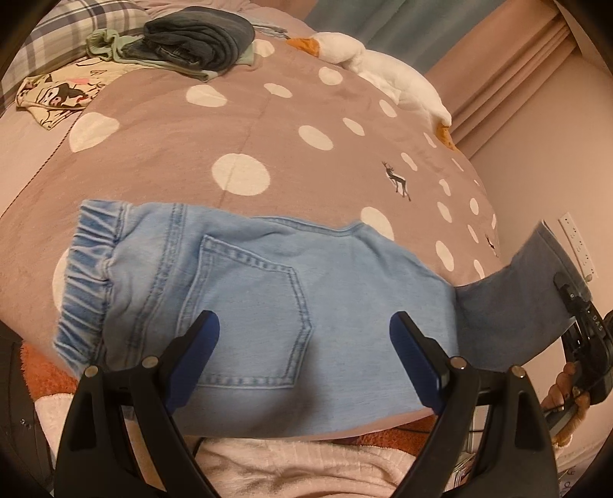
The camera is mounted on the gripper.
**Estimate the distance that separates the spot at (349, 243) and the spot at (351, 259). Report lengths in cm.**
Best guess: 2.1 cm.

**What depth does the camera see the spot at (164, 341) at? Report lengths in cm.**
That's 11.8 cm.

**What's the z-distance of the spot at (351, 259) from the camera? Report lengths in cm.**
About 25.3 cm from the camera.

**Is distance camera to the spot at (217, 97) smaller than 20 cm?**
No.

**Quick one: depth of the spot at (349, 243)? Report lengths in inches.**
About 10.4 in.

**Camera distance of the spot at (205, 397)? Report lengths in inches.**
4.4 in.

